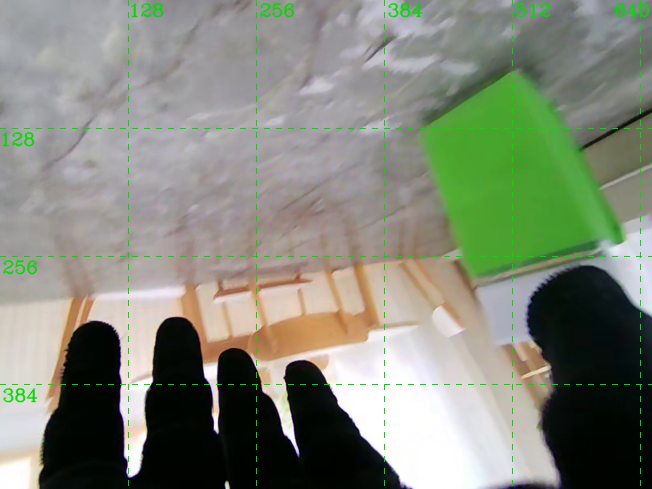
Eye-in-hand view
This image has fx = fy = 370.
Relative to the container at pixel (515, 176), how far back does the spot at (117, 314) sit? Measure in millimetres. About 244 millimeters
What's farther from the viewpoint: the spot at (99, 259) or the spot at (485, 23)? The spot at (99, 259)
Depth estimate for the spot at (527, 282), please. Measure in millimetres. About 191 millimeters
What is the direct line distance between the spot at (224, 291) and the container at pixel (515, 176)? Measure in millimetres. About 433 millimeters
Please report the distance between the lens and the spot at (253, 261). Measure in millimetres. About 467 millimeters
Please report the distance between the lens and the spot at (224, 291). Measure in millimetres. About 537 millimeters
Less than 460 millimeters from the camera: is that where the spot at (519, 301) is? Yes
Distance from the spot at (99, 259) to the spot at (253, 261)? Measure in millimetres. About 184 millimeters
